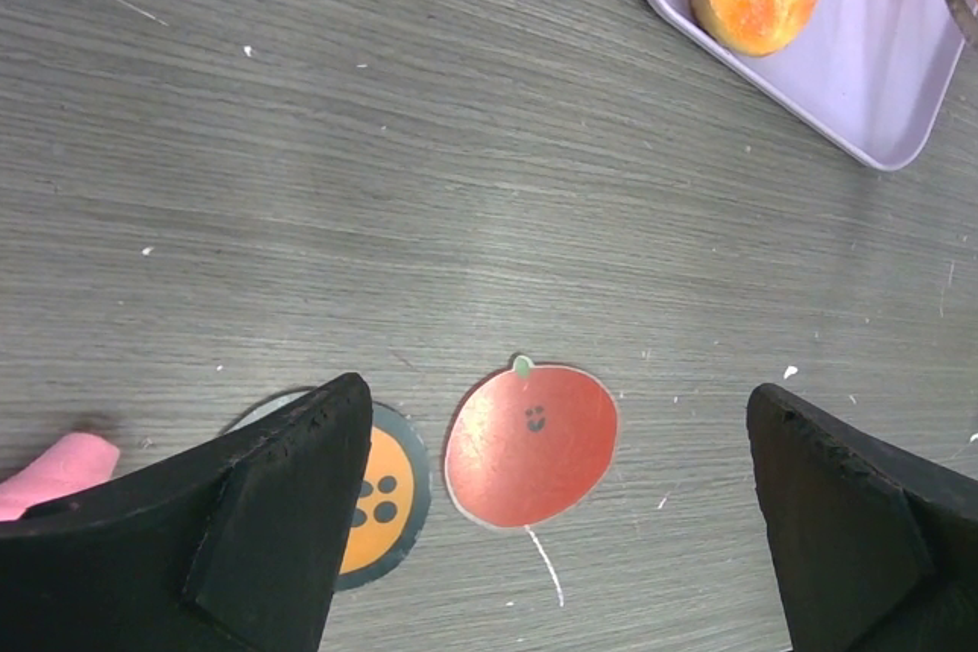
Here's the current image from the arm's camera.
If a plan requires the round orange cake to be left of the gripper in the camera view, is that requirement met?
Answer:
No
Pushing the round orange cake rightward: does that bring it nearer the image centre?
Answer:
No
